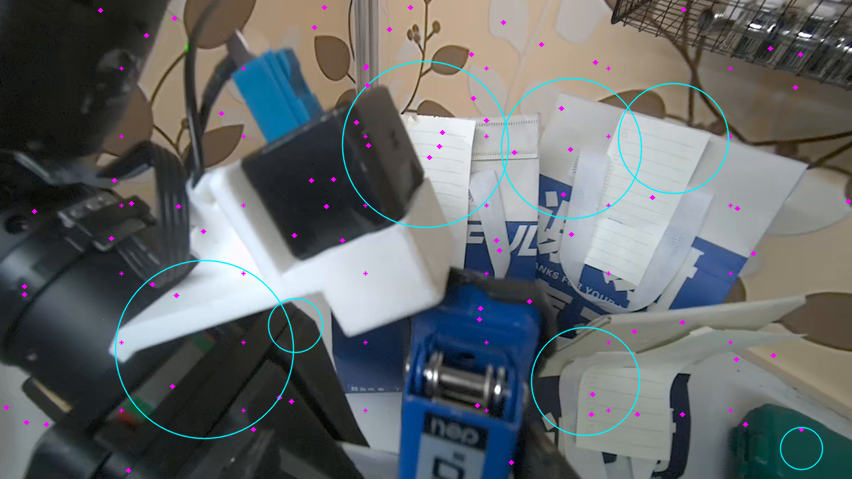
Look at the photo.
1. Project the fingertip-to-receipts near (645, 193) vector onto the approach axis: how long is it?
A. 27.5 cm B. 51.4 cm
A
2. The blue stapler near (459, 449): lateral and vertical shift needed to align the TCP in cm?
right 1.6 cm, up 0.8 cm
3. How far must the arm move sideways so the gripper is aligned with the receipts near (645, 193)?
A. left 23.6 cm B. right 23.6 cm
B
